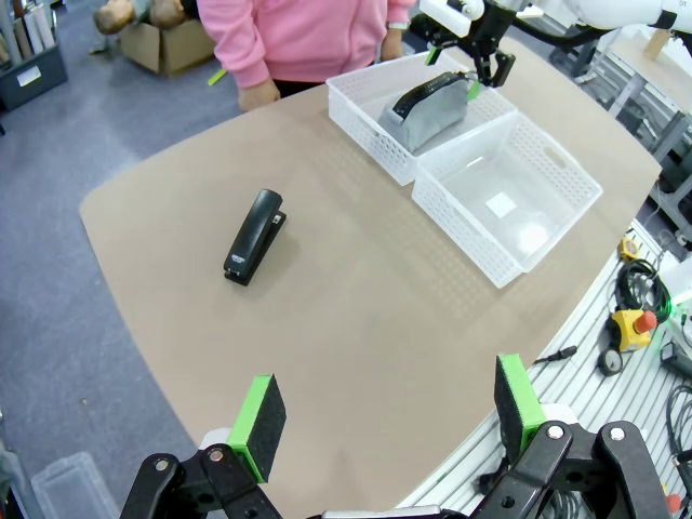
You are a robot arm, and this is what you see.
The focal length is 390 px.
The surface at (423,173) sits 528 millimeters from the camera.
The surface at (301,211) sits 547 millimeters from the camera.
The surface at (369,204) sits 570 millimeters from the camera.
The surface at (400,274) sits 522 millimeters from the camera.
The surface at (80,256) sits 1402 millimeters from the camera.
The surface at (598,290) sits 736 millimeters from the camera.
